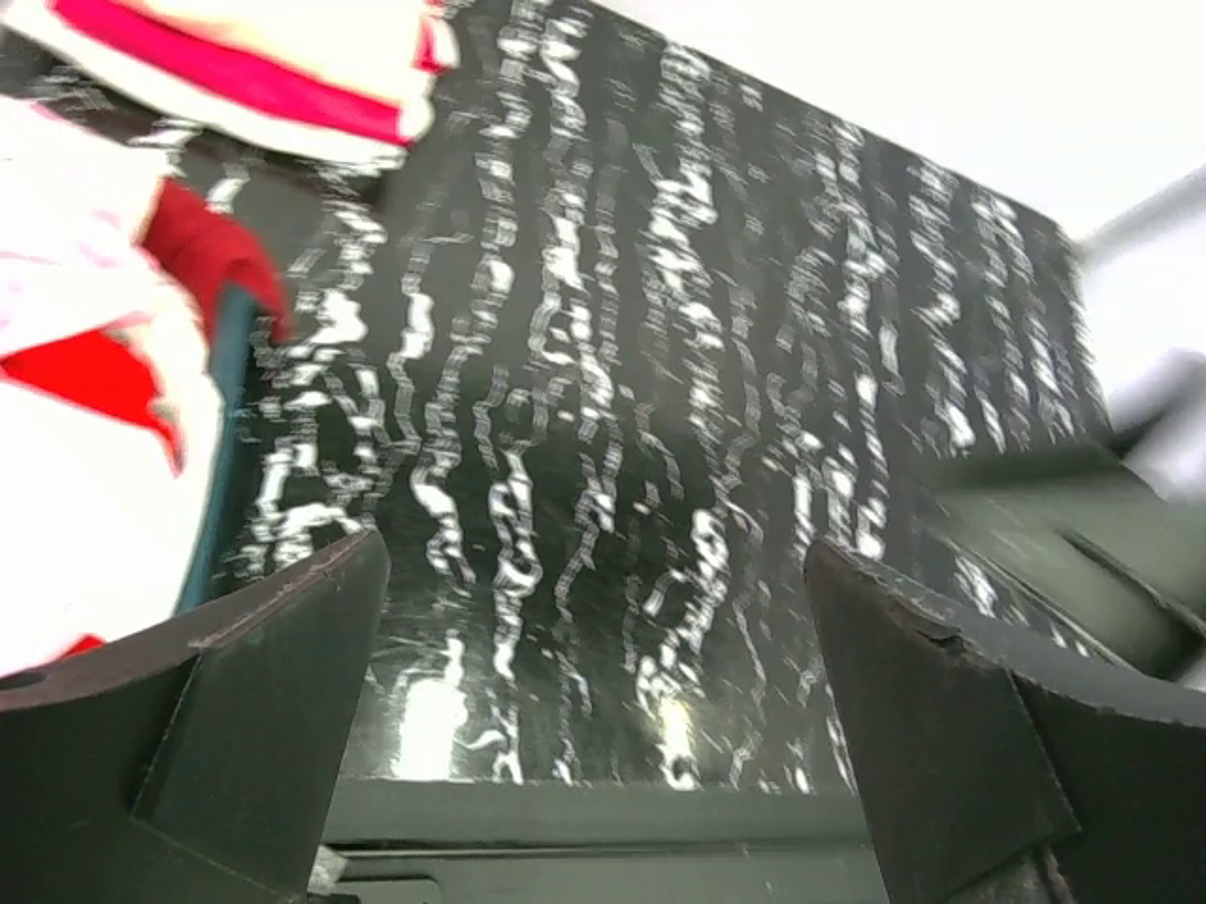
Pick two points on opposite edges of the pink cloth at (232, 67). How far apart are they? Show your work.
Real span ≈ 3.0 cm
Edge pixels: (222, 95), (238, 51)
Apparent span = √((238 - 222)² + (95 - 51)²) = 47 px
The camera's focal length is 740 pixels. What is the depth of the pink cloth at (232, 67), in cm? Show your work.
Distance from the camera = focal length · real span / apparent span = 740 · 3.0 / 47 = 47.2 cm
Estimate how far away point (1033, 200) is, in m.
0.947
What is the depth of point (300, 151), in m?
0.517
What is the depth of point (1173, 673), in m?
0.226
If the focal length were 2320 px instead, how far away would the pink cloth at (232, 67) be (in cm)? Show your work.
Distance from the camera = focal length · real span / apparent span = 2320 · 3.0 / 47 = 148.1 cm
